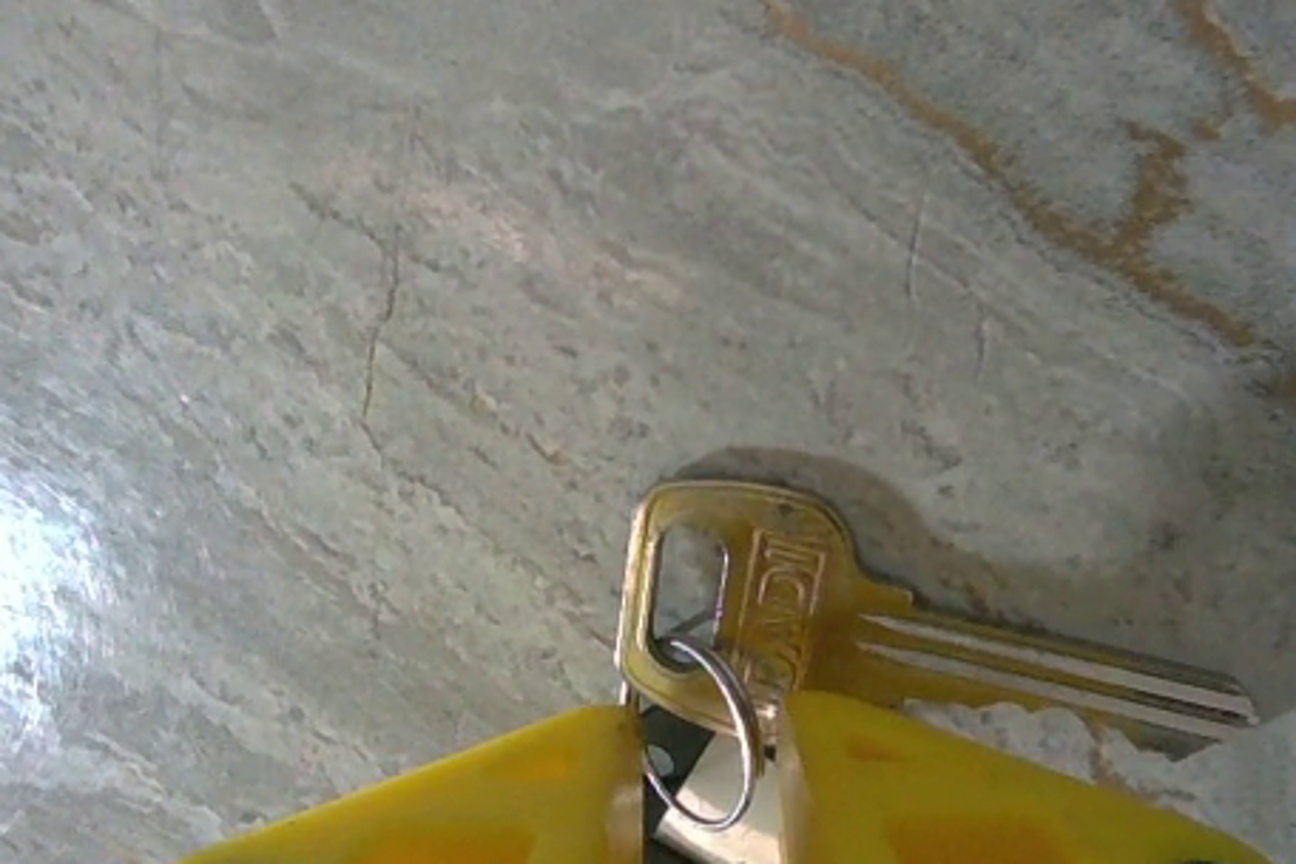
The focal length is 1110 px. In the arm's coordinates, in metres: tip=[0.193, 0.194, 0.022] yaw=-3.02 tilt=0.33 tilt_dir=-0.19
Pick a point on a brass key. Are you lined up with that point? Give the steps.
Brass key: pixel (922, 632)
Going straight down, the gripper lands at: (734, 699)
Error right in the picture ≈ 0.015 m
Error up in the picture ≈ 0.009 m
Picture right, in the arm's axes = (cos(yaw), sin(yaw)) = (cos(-3.02), sin(-3.02)) = (-0.993, -0.121)
Picture up, in the arm's axes = (-sin(yaw), cos(yaw)) = (0.121, -0.993)
Move = error right × picture right + error up × picture up = 0.015 × (-0.993, -0.121) + 0.009 × (0.121, -0.993) = (-0.014, -0.011) m
Goal = tip + move = (0.193, 0.194) + (-0.014, -0.011) = (0.179, 0.183) m
Distance to move = √((-0.014)² + (-0.011)²) = 0.018 m
Lined up (within 0.02 m)? 0.018 < 0.02, so yes
